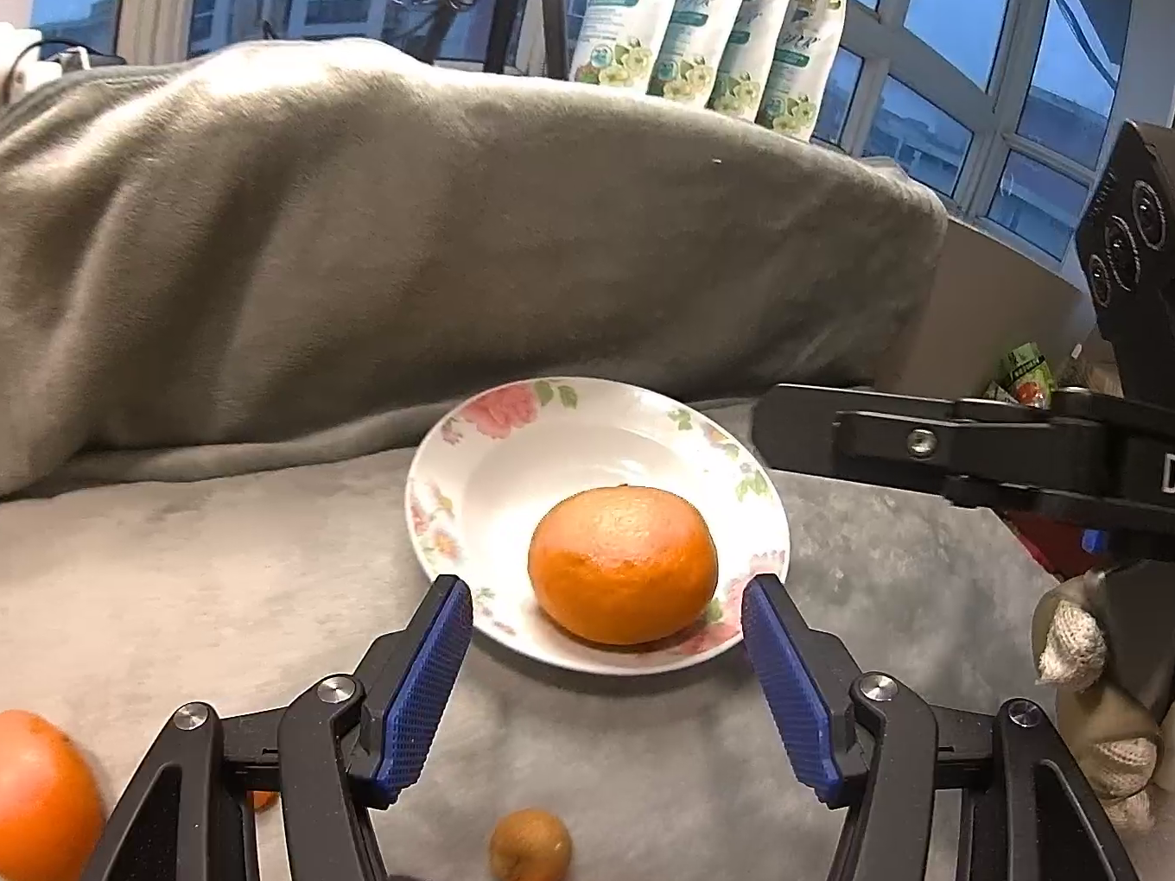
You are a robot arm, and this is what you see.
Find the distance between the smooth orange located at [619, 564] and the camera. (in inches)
Around 6.7 in.
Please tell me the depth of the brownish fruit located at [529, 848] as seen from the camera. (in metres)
Around 0.125 m.
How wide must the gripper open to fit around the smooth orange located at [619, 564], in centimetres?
Around 6.7 cm.
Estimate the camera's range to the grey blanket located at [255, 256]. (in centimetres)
Around 19.4 cm.
